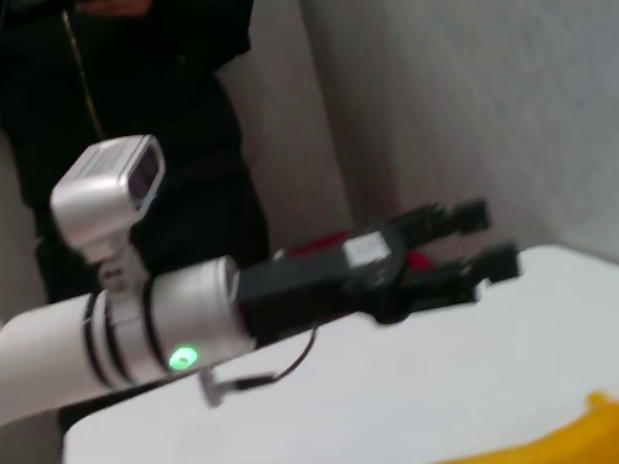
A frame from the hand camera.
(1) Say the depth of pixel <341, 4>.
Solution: Maybe 1319 mm.
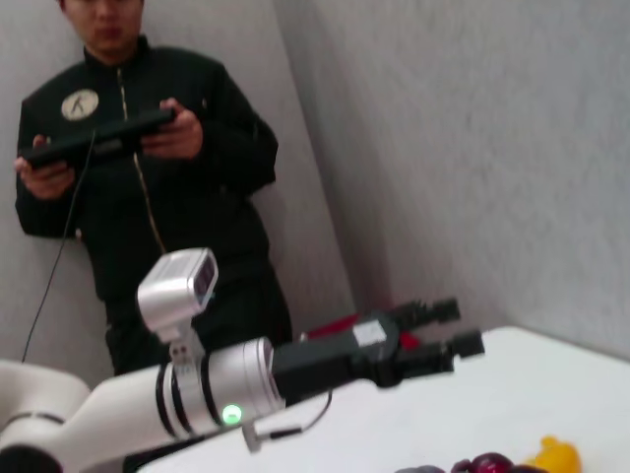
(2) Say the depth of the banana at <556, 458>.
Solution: Maybe 547 mm.
